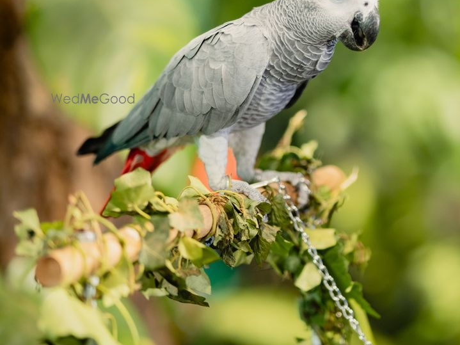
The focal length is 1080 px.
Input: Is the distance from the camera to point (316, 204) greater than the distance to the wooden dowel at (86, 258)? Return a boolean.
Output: true
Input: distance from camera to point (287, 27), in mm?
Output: 1011 mm
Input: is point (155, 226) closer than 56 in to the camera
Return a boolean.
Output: true
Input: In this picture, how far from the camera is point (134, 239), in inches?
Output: 36.1 in
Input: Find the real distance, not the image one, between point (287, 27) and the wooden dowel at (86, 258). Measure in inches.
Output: 11.2 in
